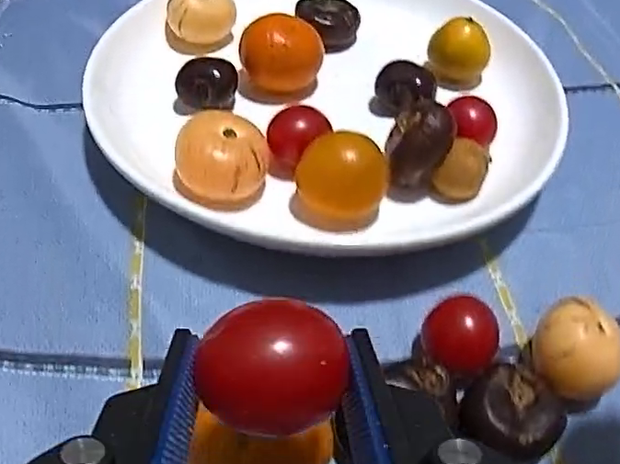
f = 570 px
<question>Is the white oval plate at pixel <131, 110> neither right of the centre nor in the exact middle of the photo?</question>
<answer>yes</answer>
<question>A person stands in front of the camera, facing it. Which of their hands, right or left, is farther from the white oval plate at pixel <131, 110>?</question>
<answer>left</answer>
